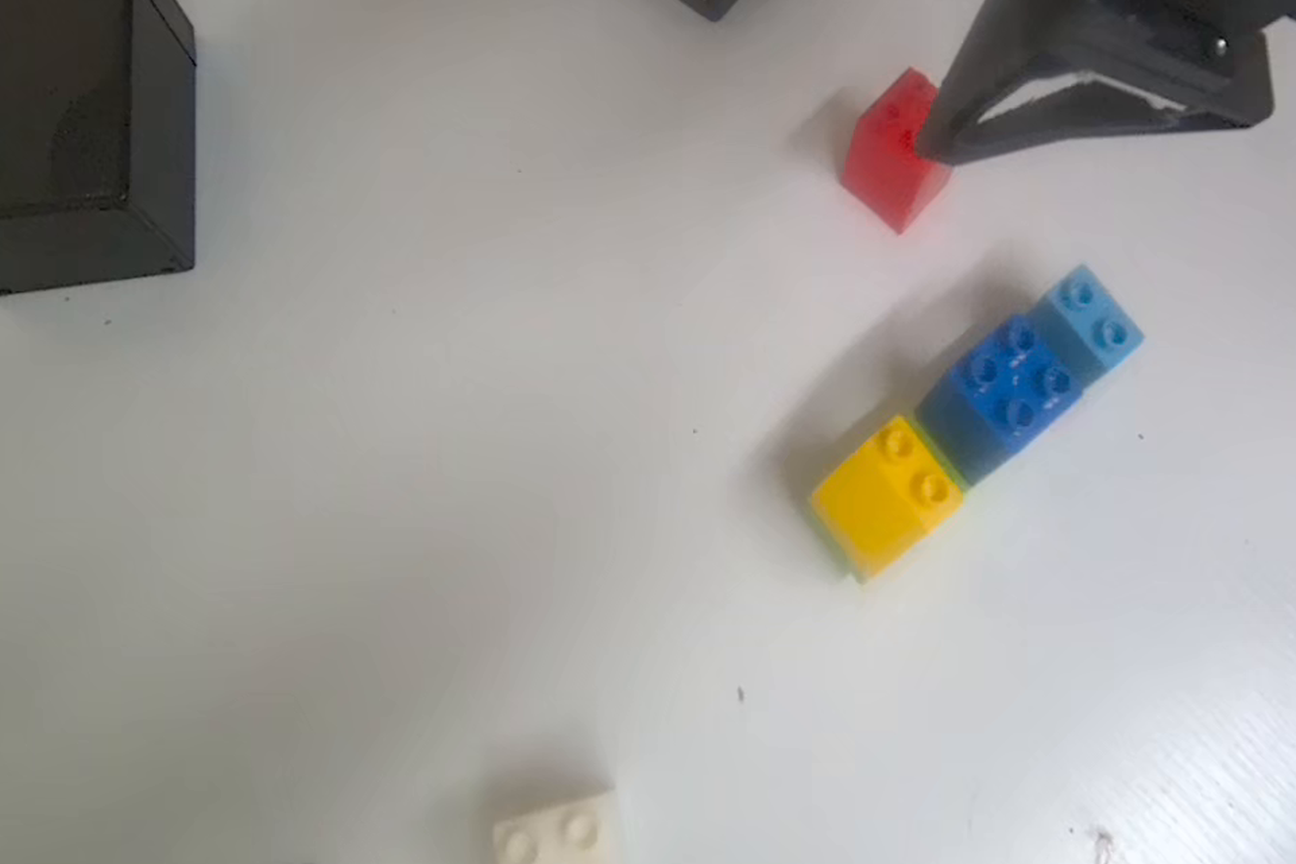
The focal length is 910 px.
Q: If a gripper can open just wide enough to grasp the yellow square brick near x=890, y=496, can it open wide enough to grasp the black rectangular box near x=45, y=35?
A: no
Q: Once the picture is rotated 180 degrees, which would have the smaller top-origin y pixel value, the cream-white square plastic brick near x=557, y=844 or the blue square brick near x=1006, y=390?
A: the cream-white square plastic brick
Q: To drag the yellow square brick near x=890, y=496 away from the centre of the photo, which way should it be pulled, right or left?
A: right
Q: If the cream-white square plastic brick near x=557, y=844 stays put and the blue square brick near x=1006, y=390 is nudged so they separate, which way is the blue square brick near x=1006, y=390 nudged, left or right, as the camera sees it?
A: right
Q: Scanned at equal distance, which of the black rectangular box near x=45, y=35 or the yellow square brick near x=890, y=496 would fill more pixels of a time-of-flight sensor's image?
A: the black rectangular box
Q: Seen through the back of a slide of this image, which side holds the blue square brick near x=1006, y=390, right or left?
A: left
